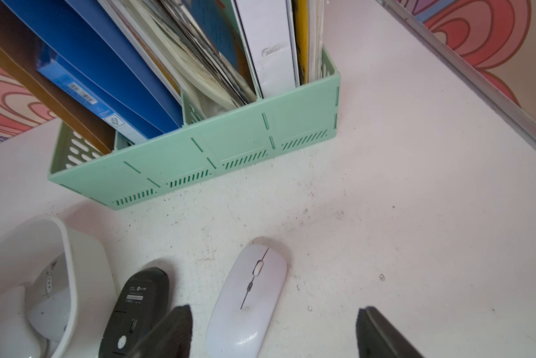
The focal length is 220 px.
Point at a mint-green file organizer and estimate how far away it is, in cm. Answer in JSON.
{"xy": [281, 124], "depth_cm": 25.0}
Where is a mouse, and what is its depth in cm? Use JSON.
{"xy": [248, 296], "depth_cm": 21.3}
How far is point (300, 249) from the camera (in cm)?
24.7
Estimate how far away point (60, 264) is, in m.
0.262
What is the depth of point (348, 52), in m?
0.352
